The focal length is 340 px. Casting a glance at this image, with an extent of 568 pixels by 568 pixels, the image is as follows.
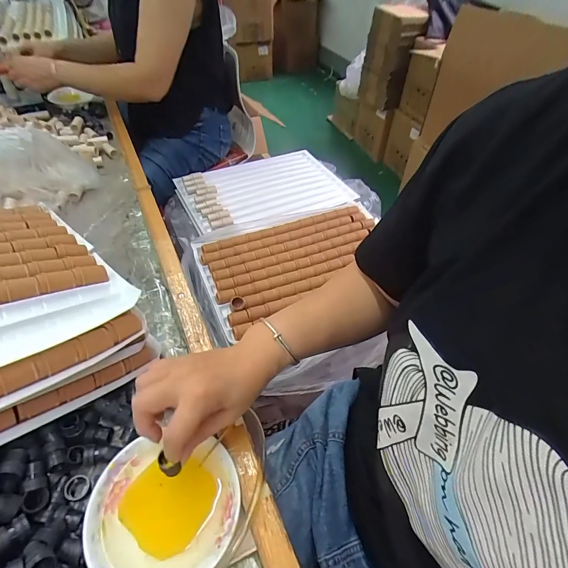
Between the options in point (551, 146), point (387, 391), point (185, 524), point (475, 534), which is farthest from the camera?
point (185, 524)

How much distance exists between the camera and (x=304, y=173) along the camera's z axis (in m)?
1.050

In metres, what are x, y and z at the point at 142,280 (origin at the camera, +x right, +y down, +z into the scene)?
(-0.224, -0.005, 0.538)

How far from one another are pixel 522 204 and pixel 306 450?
1.174 feet

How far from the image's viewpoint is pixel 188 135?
1.029 m

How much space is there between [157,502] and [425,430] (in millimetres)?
251

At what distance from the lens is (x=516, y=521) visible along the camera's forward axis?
185mm

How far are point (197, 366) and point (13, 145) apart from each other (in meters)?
0.504

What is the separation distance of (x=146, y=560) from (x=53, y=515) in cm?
9.7

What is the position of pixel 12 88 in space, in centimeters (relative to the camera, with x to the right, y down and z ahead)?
(-72.3, -52.0, 90.6)

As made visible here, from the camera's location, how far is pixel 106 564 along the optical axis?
28.6 centimetres

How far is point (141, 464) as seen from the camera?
0.346 m

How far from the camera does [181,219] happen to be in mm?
939

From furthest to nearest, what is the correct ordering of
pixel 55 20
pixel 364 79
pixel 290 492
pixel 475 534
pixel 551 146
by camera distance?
pixel 364 79 → pixel 55 20 → pixel 290 492 → pixel 475 534 → pixel 551 146

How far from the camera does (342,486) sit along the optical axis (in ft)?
1.306

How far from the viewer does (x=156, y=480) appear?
325mm

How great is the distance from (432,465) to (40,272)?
419 millimetres

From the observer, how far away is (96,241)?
58.7 cm

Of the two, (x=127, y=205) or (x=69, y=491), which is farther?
(x=127, y=205)

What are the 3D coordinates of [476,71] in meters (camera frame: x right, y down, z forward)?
(0.837, -0.927, 1.481)

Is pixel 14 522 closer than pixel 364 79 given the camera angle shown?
Yes

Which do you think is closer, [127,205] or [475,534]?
[475,534]

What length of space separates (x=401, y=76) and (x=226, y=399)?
87.18 inches
